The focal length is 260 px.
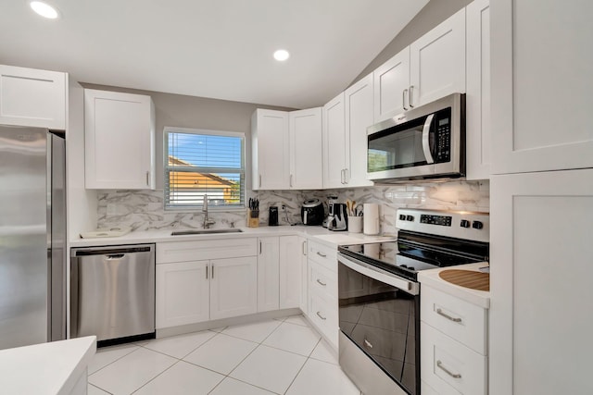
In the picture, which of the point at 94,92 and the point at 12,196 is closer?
the point at 12,196

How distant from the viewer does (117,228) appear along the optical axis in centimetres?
273

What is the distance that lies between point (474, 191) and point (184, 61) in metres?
2.61

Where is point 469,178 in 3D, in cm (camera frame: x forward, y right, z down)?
(135, 90, -10)

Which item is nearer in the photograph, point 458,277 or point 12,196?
point 458,277

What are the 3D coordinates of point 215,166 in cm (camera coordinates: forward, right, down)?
(326, -102, -40)

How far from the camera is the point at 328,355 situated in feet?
7.02

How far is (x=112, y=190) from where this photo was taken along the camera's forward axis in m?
2.80

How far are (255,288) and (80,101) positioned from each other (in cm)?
243

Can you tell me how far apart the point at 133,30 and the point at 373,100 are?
196cm

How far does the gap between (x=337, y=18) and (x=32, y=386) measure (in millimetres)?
2473

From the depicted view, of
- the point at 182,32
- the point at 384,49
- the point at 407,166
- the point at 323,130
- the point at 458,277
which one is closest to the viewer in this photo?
the point at 458,277

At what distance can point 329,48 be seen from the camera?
2.38 m

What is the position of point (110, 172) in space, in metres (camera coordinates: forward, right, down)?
(2.55, -1.82, -0.25)

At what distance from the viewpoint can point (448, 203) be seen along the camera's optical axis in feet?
5.83

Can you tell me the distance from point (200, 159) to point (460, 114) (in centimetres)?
276

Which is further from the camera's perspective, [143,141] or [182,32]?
[143,141]

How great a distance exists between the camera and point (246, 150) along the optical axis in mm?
3332

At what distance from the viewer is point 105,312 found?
2.24 meters

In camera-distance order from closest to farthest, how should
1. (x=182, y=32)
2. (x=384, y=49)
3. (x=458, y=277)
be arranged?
(x=458, y=277) → (x=182, y=32) → (x=384, y=49)

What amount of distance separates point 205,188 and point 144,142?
0.84m

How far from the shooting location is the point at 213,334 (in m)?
2.49

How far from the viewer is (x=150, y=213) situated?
2.94 meters
